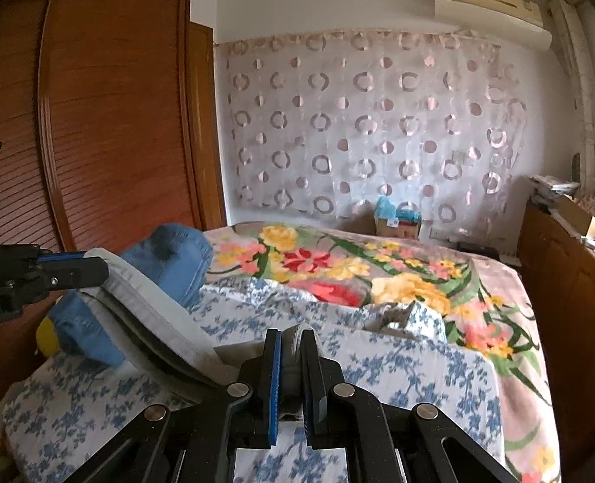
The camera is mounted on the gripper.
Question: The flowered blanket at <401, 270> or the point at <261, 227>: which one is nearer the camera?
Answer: flowered blanket at <401, 270>

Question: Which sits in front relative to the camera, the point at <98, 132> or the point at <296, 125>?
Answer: point at <98, 132>

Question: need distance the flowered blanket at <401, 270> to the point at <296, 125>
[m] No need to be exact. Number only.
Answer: 1.5

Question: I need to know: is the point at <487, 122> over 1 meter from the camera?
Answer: Yes

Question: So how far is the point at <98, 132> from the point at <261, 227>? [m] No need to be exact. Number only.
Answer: 0.9

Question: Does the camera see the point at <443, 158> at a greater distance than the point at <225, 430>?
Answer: Yes

